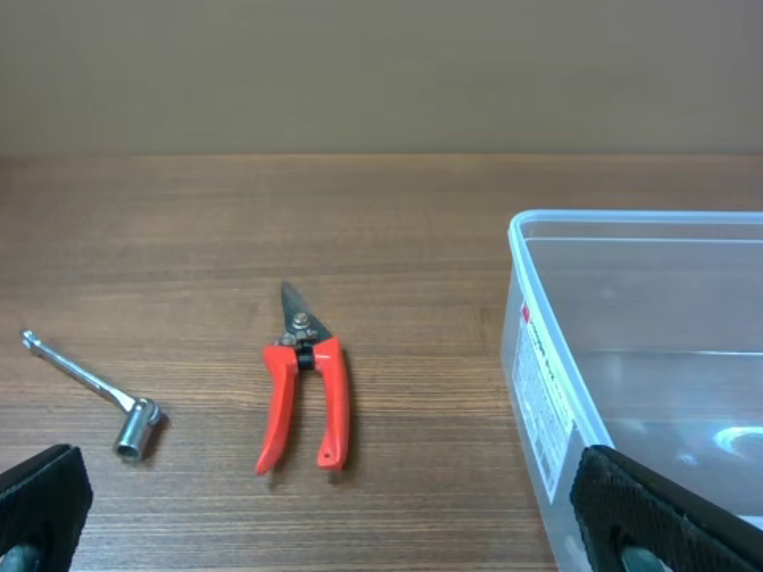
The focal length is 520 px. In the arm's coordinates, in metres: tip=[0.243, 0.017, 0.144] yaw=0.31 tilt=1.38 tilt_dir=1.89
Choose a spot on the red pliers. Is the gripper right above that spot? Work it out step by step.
Red pliers: at (307, 348)
Where the gripper would land: below the picture
Error right in the picture: about -0.022 m
Error up in the picture: about 0.191 m
Picture right, in the arm's axes = (cos(yaw), sin(yaw)) = (cos(0.31), sin(0.31)) = (0.952, 0.305)
Picture up, in the arm's axes = (-sin(yaw), cos(yaw)) = (-0.305, 0.952)
Move = error right * picture right + error up * picture up = -0.022 * (0.952, 0.305) + 0.191 * (-0.305, 0.952) = (-0.079, 0.175) m
Goal = tip + move = (0.243, 0.017) + (-0.079, 0.175) = (0.164, 0.192) m
Length of the move = sqrt((-0.079)^2 + 0.175^2) = 0.192 m
Lined up (within 0.02 m)? 0.192 >= 0.02, so no
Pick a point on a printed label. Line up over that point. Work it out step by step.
Printed label: at (541, 378)
Where the gripper would land: below the picture
Error right in the picture: about 0.086 m
Error up in the picture: about 0.098 m
Picture right, in the arm's axes = (cos(yaw), sin(yaw)) = (cos(0.31), sin(0.31)) = (0.952, 0.305)
Picture up, in the arm's axes = (-sin(yaw), cos(yaw)) = (-0.305, 0.952)
Move = error right * picture right + error up * picture up = 0.086 * (0.952, 0.305) + 0.098 * (-0.305, 0.952) = (0.052, 0.120) m
Goal = tip + move = (0.243, 0.017) + (0.052, 0.120) = (0.295, 0.137) m
Length of the move = sqrt(0.052^2 + 0.120^2) = 0.131 m
Already lined up (within 0.02 m)? 0.131 >= 0.02, so no
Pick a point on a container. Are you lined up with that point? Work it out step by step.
Container: at (671, 350)
Where the gripper would land: below the picture
Error right in the picture: about 0.216 m
Error up in the picture: about 0.188 m
Picture right, in the arm's axes = (cos(yaw), sin(yaw)) = (cos(0.31), sin(0.31)) = (0.952, 0.305)
Picture up, in the arm's axes = (-sin(yaw), cos(yaw)) = (-0.305, 0.952)
Move = error right * picture right + error up * picture up = 0.216 * (0.952, 0.305) + 0.188 * (-0.305, 0.952) = (0.148, 0.245) m
Goal = tip + move = (0.243, 0.017) + (0.148, 0.245) = (0.391, 0.262) m
Length of the move = sqrt(0.148^2 + 0.245^2) = 0.286 m
Lined up (within 0.02 m)? 0.286 >= 0.02, so no
